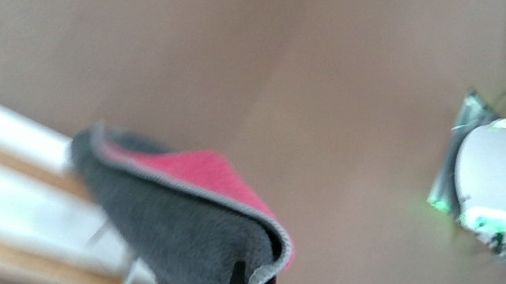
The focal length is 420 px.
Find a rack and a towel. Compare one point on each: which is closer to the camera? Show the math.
Rack: at (9, 206), depth ≈ 31.5 cm
Towel: at (185, 215), depth ≈ 19.3 cm
Comparison: 19.3 < 31.5
Answer: towel
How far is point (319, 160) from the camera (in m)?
0.48
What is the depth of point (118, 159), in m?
0.24
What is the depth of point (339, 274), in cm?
49.1
